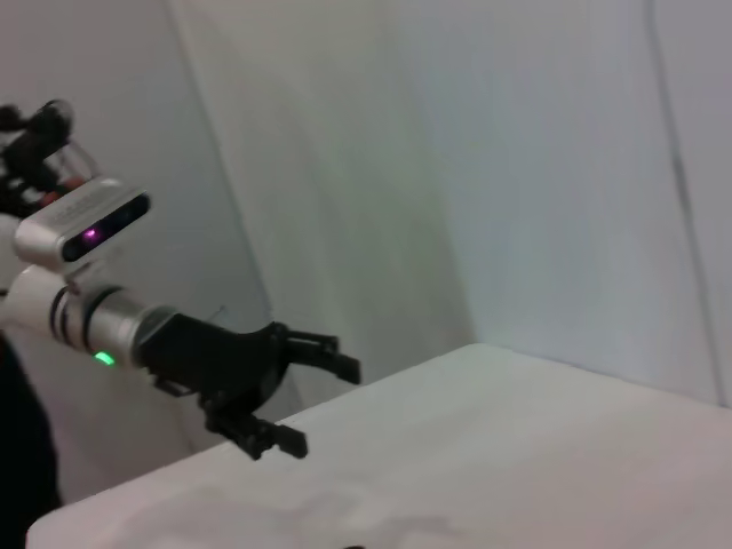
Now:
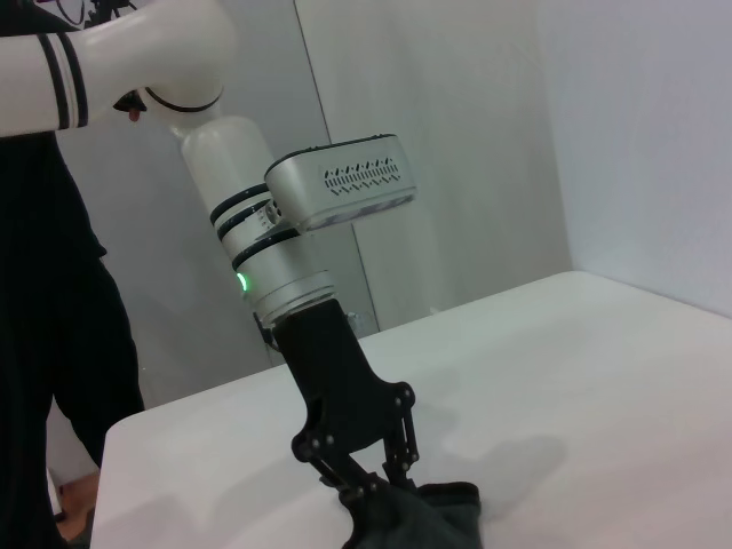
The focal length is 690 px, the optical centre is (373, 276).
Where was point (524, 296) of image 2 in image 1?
[430, 369]
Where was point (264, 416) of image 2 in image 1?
[186, 501]
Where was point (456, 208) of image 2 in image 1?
[368, 294]
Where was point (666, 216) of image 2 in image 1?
[543, 288]
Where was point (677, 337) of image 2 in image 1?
[562, 394]
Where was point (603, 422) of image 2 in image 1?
[500, 473]
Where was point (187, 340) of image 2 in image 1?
[101, 446]
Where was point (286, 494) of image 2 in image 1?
out of view
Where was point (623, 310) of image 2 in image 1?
[517, 374]
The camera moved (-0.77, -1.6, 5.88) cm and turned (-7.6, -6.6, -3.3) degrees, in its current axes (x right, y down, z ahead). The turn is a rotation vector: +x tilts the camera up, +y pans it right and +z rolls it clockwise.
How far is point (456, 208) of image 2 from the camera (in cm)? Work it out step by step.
In image 1: (368, 294)
Lens distortion: small
With the camera's turn undone = (368, 294) rotated by (7.6, 6.6, 3.3) degrees = (450, 204)
Disparity in x = 450 − 456 = -6 px, too small to triangulate
Estimated depth ≈ 140.2 cm
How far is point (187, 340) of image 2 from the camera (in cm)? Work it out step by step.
In image 1: (101, 446)
Lens distortion: small
With the camera's turn undone = (101, 446) rotated by (7.6, 6.6, 3.3) degrees = (188, 334)
Disparity in y = 334 − 340 = -6 px, too small to triangulate
Estimated depth ≈ 205.4 cm
